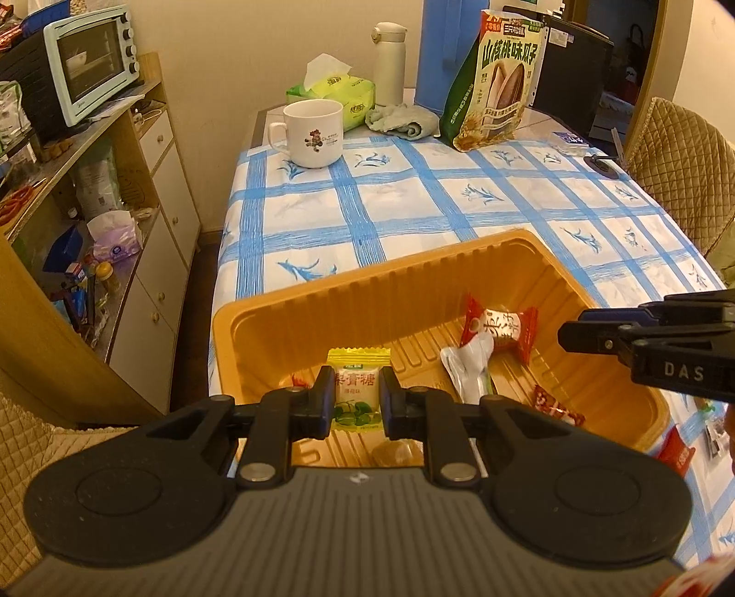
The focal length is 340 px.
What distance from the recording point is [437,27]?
467 millimetres

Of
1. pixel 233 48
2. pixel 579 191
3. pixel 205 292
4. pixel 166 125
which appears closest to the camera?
pixel 579 191

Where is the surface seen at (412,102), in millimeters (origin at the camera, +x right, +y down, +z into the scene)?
(124, -433, 698)

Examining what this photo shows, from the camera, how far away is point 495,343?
260 mm

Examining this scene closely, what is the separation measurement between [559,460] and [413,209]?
1.223 ft

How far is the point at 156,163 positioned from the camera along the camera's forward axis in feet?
3.021

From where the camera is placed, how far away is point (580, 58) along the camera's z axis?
0.732 metres

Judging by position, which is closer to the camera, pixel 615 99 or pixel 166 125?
pixel 166 125

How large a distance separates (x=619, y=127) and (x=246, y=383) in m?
4.055

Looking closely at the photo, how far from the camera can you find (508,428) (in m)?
0.074

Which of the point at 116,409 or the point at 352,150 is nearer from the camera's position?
the point at 352,150

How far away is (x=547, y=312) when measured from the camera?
0.264 m

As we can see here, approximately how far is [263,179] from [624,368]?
18.58 inches

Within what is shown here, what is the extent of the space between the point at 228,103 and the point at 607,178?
118.2cm

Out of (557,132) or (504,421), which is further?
(557,132)

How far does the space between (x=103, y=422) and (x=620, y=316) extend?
3.619 ft

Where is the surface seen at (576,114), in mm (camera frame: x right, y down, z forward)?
(753, -606, 887)

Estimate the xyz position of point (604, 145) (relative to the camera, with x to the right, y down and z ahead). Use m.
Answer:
(2.502, -1.471, 2.586)

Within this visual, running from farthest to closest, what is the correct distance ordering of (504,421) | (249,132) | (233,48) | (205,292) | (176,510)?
(205,292), (233,48), (249,132), (504,421), (176,510)

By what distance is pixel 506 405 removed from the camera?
87mm

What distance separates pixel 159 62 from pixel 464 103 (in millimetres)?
1065

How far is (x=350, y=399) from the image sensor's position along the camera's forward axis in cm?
13.3

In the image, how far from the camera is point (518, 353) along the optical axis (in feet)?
0.839
